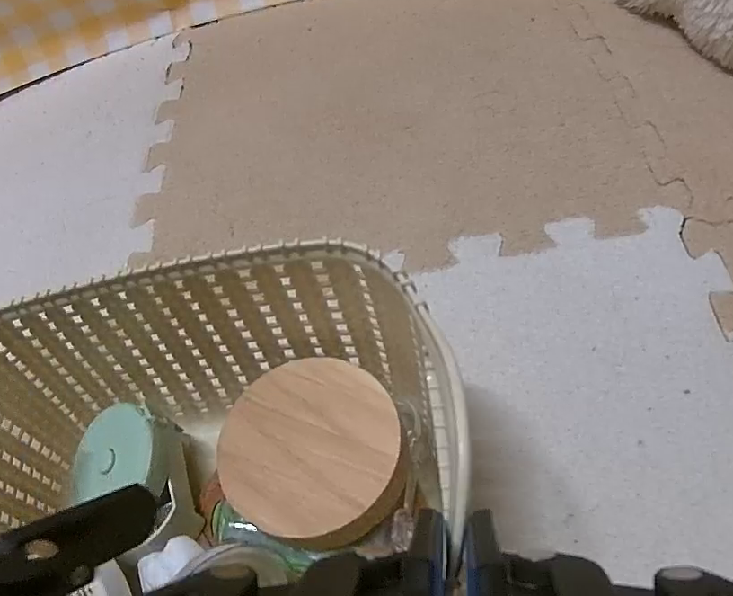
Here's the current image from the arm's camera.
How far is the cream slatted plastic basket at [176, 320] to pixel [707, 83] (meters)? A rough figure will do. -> They're about 0.34 meters apart.
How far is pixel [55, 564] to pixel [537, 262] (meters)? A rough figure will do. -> They're about 0.24 meters apart.
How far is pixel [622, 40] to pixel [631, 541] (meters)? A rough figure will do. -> They're about 0.33 meters apart.
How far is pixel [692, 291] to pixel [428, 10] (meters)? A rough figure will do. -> They're about 0.29 meters apart.
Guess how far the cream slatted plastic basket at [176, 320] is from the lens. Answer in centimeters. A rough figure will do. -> About 23 centimeters from the camera.
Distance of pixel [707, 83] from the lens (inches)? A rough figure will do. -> That's 14 inches.
